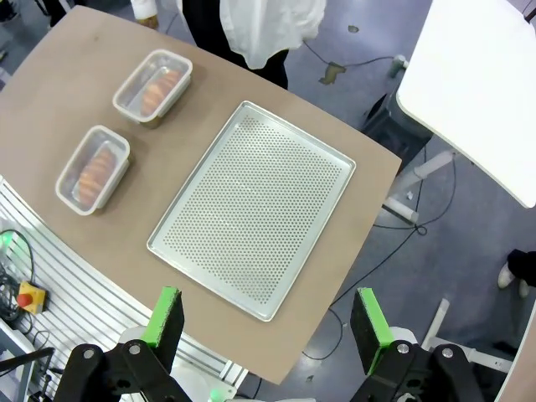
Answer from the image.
[request] If the white-rimmed container at x=162, y=62 and the perforated metal tray at x=240, y=228 were each laid flat in a case, which would need the shorter case, the white-rimmed container at x=162, y=62 or the perforated metal tray at x=240, y=228?
[reply] The white-rimmed container.
[request] If I'm setting the perforated metal tray at x=240, y=228 down, will it need more room than the white-rimmed container at x=162, y=62?
[reply] Yes.
